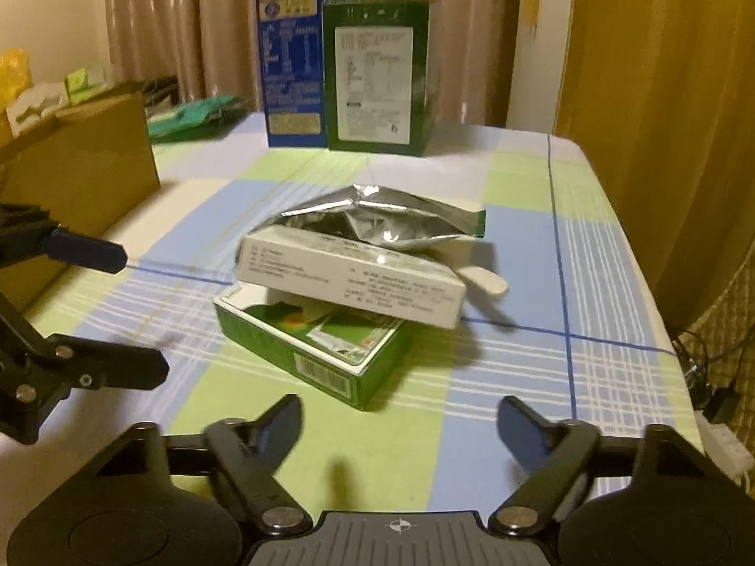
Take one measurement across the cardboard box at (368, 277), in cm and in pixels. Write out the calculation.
True size ~ 12.1 cm
Opposite edges: (240, 247), (463, 300)
Size in pixels = sqrt((463 - 240)**2 + (300 - 247)**2) = 229 px
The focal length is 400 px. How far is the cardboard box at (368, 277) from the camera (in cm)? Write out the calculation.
Depth = focal length * true size / size in pixels = 400 * 12.1 / 229 = 21.1 cm
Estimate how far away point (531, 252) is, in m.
0.325
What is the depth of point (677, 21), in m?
0.382
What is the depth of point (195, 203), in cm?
38.8
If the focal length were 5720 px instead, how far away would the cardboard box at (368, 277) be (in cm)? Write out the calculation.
Depth = focal length * true size / size in pixels = 5720 * 12.1 / 229 = 302.2 cm
